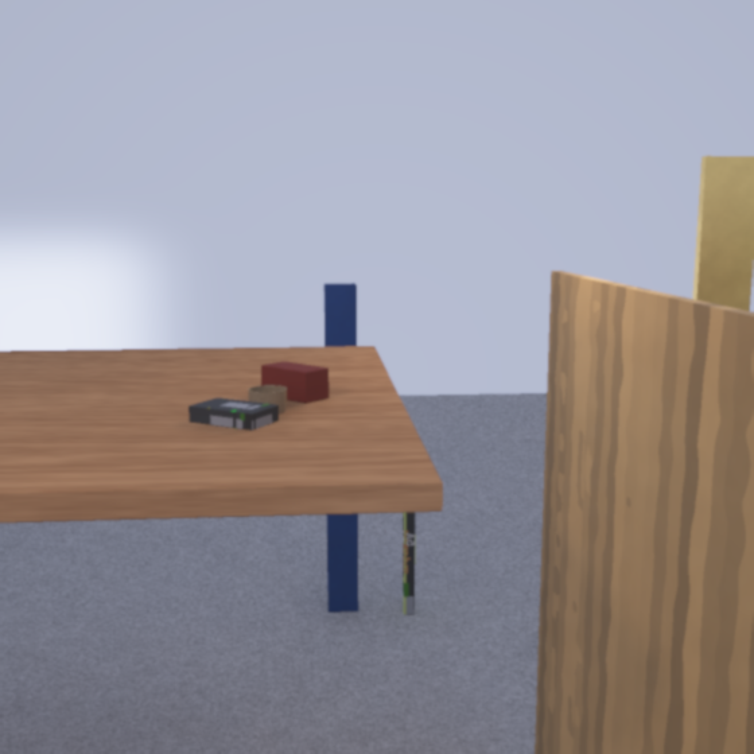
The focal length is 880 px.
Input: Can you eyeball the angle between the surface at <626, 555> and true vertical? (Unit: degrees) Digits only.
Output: 0
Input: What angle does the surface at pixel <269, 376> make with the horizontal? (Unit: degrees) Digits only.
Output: 90
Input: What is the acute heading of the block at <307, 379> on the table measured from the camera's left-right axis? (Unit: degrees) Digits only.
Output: 41
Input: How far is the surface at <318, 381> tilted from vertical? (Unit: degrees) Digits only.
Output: 0
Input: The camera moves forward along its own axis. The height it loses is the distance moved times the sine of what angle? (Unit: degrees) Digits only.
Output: 10
